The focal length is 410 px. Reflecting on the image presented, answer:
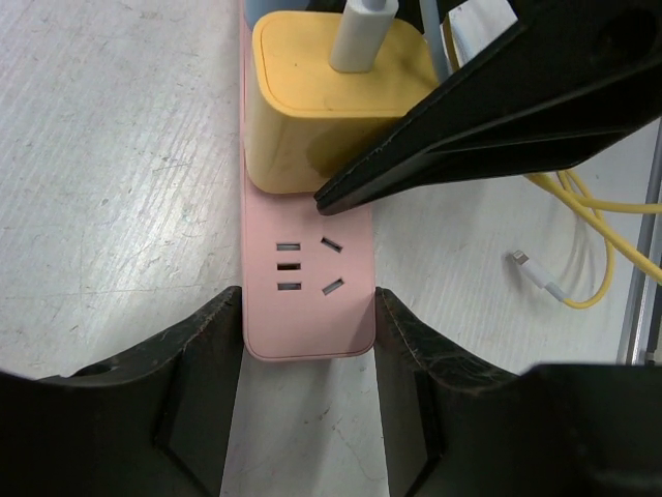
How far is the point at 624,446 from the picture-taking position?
0.03 metres

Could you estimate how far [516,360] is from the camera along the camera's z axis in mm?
197

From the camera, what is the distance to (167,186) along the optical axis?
6.04 inches

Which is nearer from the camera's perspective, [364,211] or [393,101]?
[393,101]

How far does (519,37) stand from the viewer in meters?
0.07

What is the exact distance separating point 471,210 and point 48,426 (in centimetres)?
18.8

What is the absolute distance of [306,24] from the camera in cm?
9.0

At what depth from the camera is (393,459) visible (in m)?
0.10

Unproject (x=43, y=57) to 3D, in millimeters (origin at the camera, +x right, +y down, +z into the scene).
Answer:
(-100, -70, 144)

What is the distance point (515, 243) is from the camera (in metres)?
0.20

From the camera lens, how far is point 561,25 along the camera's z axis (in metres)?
0.06

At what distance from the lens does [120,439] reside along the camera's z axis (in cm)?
5.8

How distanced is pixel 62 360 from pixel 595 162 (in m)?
0.27

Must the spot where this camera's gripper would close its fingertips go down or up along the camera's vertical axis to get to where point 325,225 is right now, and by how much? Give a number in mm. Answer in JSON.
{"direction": "up", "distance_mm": 26}

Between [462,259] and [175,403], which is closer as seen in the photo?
[175,403]

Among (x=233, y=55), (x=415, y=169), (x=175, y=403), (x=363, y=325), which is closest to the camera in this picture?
(x=175, y=403)

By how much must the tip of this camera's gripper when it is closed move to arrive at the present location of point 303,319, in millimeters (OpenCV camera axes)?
(-1, 5, -19)

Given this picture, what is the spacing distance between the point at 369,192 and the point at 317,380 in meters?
0.09

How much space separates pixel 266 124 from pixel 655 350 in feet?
0.85

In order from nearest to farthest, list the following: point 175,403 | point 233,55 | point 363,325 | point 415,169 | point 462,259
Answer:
point 175,403, point 415,169, point 363,325, point 233,55, point 462,259

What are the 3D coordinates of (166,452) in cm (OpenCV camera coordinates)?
(-2.9, 3.6, 7.3)

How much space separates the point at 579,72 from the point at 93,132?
15.1 centimetres

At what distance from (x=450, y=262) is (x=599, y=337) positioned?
0.10 m

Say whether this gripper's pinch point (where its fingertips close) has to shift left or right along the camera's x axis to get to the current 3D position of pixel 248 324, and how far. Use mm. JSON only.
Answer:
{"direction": "left", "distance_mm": 18}

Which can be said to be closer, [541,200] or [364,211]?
[364,211]

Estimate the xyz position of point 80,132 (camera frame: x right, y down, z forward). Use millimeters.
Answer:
(-88, -44, 146)

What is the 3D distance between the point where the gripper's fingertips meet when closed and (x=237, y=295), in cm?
2.7
